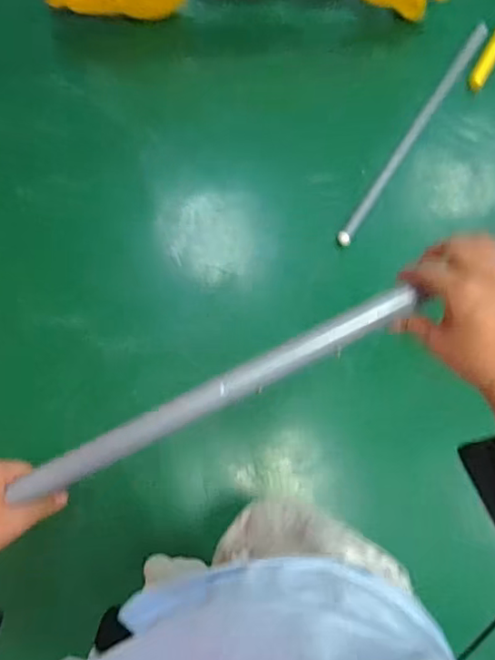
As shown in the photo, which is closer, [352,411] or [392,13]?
[352,411]

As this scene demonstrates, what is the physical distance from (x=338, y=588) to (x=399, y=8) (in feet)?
5.685

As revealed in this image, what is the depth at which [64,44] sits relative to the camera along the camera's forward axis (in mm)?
1692

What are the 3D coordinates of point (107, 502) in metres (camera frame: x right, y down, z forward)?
(-0.323, 0.400, 1.295)

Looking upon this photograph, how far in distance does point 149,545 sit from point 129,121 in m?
1.135

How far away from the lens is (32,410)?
1.449 metres

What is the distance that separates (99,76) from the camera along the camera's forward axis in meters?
1.691

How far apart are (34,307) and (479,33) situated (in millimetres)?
1426

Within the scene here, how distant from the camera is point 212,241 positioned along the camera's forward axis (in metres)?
1.553

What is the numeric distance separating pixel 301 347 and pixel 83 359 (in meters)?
1.067

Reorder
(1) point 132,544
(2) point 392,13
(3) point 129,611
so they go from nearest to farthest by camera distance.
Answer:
1. (3) point 129,611
2. (1) point 132,544
3. (2) point 392,13

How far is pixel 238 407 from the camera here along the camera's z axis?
1390 mm

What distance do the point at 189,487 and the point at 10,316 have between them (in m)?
0.627

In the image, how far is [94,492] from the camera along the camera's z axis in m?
1.287

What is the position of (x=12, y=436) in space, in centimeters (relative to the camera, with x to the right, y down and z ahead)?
(-60.0, 27.4, 143.8)

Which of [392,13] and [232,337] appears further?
[392,13]

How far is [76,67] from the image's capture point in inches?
66.60

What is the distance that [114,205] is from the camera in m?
1.545

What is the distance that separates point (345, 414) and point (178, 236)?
623 mm

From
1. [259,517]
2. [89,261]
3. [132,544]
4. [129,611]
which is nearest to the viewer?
[129,611]

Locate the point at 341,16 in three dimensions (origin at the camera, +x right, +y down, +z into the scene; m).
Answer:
(0.261, -0.881, 1.788)

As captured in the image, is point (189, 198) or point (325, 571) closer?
point (325, 571)

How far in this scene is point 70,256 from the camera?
148.2cm
